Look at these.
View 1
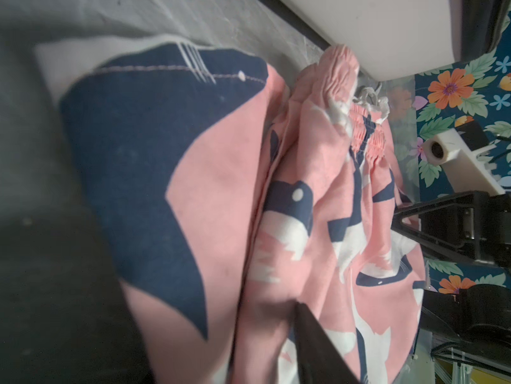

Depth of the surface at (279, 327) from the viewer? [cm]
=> 8.4 cm.
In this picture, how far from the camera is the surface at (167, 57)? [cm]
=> 6.4 cm.
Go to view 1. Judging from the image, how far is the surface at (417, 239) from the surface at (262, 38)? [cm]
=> 23.2 cm.
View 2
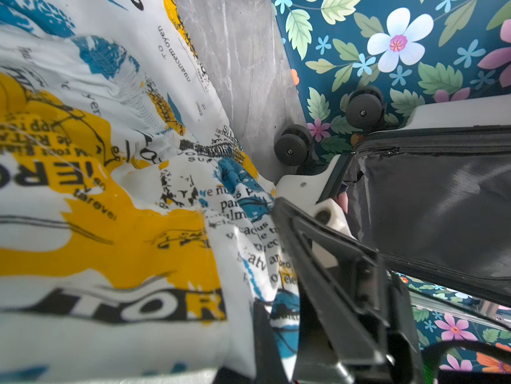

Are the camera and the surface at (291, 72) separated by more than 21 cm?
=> Yes.
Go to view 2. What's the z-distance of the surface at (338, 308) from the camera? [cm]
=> 10.0 cm.
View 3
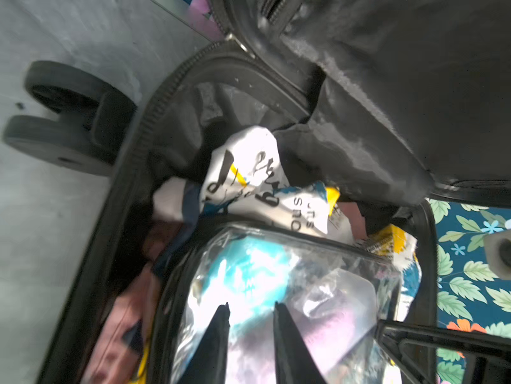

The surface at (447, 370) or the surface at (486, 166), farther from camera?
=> The surface at (447, 370).
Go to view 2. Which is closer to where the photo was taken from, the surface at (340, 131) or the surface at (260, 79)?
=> The surface at (260, 79).
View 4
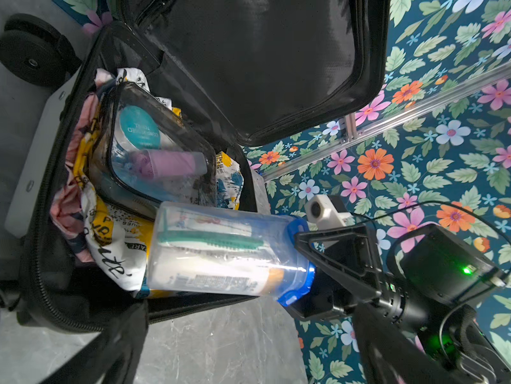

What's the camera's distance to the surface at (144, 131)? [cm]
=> 28.8 cm.
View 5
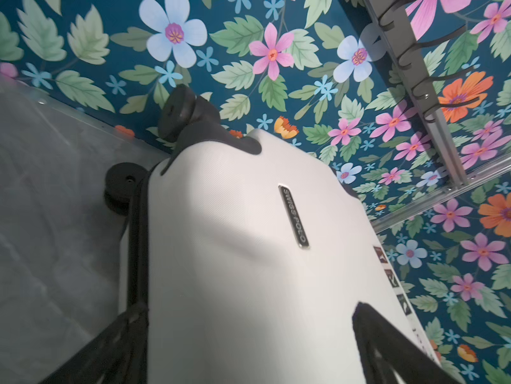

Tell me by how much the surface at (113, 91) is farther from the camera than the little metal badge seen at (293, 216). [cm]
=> 14.9 cm.
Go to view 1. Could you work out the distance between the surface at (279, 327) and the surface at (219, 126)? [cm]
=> 7.4 cm.
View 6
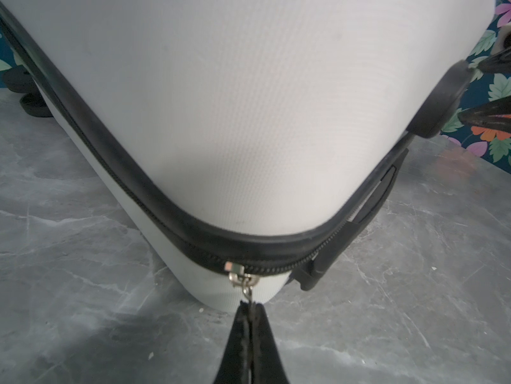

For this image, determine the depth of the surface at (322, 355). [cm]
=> 16.1 cm.
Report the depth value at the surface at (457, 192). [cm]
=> 37.7 cm.
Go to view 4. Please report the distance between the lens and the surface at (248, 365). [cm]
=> 45.5 cm.
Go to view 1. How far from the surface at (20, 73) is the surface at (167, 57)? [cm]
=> 3.9 cm.
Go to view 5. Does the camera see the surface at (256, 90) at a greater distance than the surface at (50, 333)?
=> Yes.
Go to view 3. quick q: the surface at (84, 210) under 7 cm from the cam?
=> No.
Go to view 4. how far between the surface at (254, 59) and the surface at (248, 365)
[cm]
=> 56.4 cm.
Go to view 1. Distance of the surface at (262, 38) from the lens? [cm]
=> 13.2 cm.
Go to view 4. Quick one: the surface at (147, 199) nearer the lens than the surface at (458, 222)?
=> Yes.
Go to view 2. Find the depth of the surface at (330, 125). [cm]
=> 52.1 cm.
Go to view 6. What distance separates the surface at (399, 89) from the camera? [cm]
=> 6.3 cm.
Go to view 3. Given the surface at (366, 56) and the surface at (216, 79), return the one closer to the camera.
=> The surface at (216, 79).
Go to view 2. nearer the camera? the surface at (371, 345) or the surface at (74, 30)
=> The surface at (371, 345).
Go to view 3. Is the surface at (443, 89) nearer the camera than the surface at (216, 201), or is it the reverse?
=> The surface at (216, 201).
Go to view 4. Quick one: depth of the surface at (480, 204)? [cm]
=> 65.4 cm.
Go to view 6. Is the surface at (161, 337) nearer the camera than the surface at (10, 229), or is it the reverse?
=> The surface at (161, 337).
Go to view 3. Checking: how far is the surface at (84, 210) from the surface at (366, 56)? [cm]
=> 20.3 cm.
